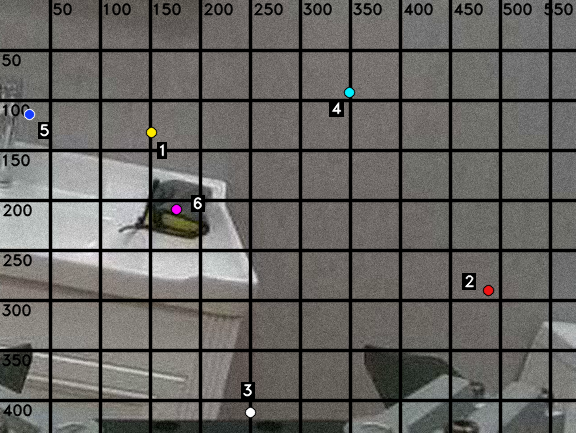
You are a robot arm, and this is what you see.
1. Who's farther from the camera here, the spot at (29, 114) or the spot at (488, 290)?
spot at (488, 290)
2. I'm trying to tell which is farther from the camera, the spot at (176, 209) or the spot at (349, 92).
spot at (349, 92)
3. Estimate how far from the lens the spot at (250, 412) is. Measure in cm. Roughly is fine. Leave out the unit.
144
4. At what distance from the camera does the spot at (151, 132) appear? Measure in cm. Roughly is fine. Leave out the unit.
126
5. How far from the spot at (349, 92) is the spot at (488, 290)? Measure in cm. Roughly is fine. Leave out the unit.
50
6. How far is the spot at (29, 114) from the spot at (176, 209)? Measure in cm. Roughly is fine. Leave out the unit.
33
